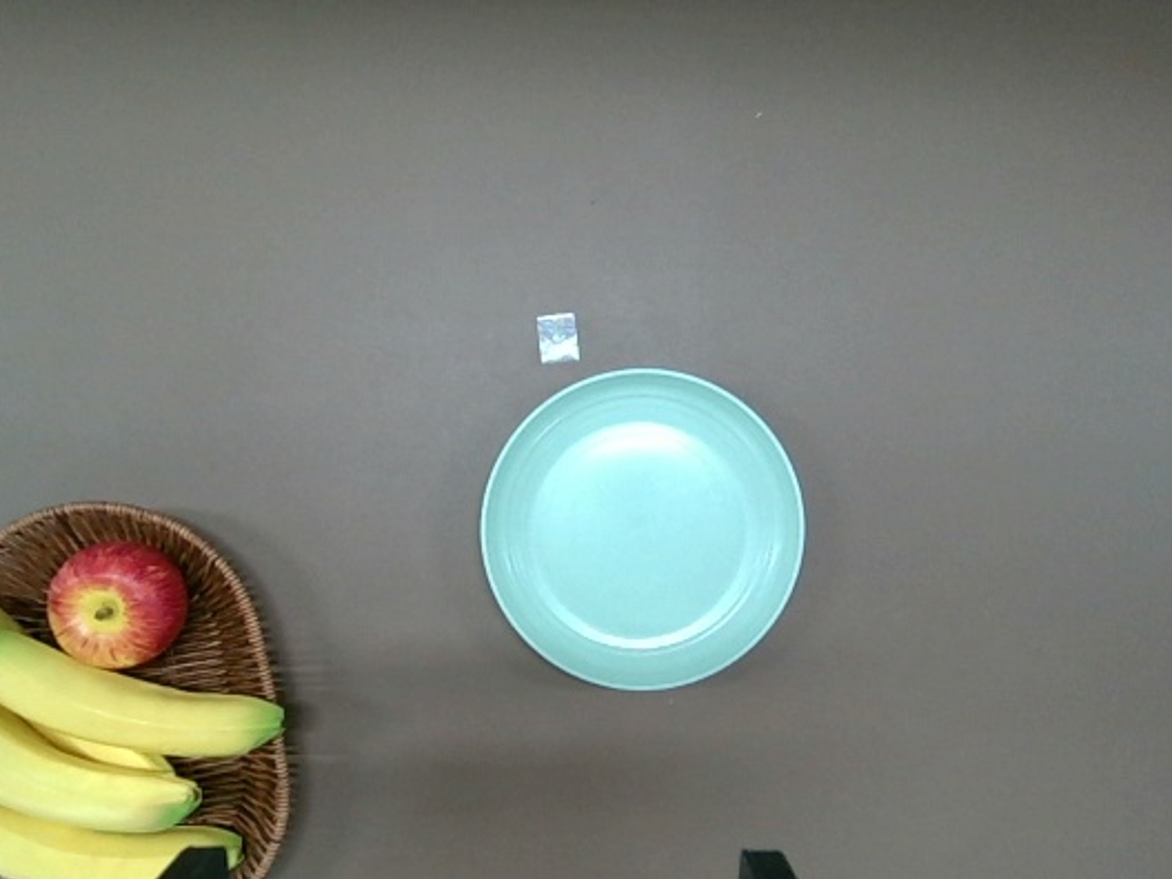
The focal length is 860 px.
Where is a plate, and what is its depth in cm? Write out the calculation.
Location: (644, 527)
Edge pixels: (480, 530), (806, 530)
Size in the image = 806 - 480 = 326 px
Real size ~ 19.9 cm
Depth = focal length * real size / size in the image = 860 * 19.9 / 326 = 52.5 cm
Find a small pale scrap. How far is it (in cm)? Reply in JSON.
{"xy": [558, 336], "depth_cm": 54.1}
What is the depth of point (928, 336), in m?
0.539
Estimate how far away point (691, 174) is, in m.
0.533
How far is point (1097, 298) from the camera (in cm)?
53.6
